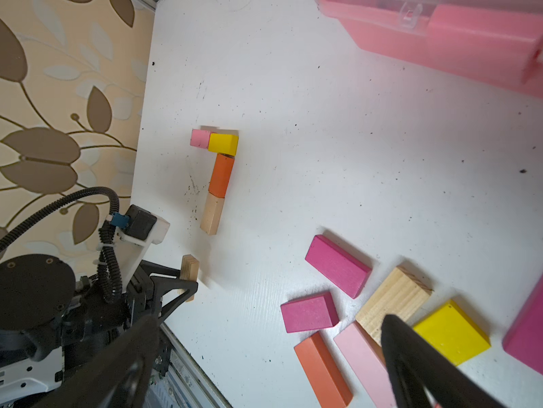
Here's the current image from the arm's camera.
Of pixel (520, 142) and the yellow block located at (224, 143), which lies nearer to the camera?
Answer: pixel (520, 142)
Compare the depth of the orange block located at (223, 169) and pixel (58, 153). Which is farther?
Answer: pixel (58, 153)
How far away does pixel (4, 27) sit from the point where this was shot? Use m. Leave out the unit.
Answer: 0.471
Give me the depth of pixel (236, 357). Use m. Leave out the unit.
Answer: 0.319
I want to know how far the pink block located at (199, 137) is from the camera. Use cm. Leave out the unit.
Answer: 39.3
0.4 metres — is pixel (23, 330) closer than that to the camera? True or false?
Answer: True.
